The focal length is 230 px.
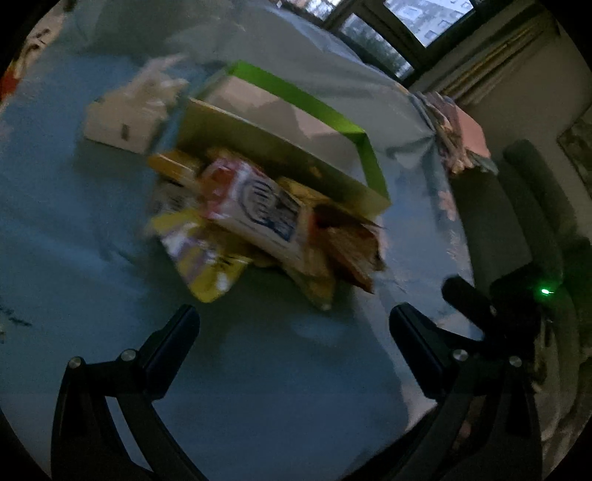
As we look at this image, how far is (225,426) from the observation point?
0.109 m

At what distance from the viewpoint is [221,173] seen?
0.497 ft

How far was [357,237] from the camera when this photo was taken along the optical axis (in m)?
0.229

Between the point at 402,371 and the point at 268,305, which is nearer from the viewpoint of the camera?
the point at 268,305

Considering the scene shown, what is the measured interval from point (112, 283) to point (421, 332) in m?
0.183

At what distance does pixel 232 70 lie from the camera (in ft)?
0.901

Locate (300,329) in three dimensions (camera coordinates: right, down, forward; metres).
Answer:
(0.003, 0.074, 0.182)

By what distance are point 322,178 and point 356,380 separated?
0.692 ft

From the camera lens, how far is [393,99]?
51.6 cm

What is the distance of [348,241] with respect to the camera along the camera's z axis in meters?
0.219

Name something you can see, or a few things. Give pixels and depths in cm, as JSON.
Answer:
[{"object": "empty green box", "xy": [296, 122], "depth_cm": 35.9}]

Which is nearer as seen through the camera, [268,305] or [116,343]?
[116,343]

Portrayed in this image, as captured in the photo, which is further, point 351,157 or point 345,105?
point 345,105

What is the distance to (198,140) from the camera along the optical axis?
0.193 m

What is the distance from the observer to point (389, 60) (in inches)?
38.96

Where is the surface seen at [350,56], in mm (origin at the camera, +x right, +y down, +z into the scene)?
(132, -457, 405)

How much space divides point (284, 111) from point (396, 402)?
17.93 inches

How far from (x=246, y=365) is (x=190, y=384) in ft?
0.145
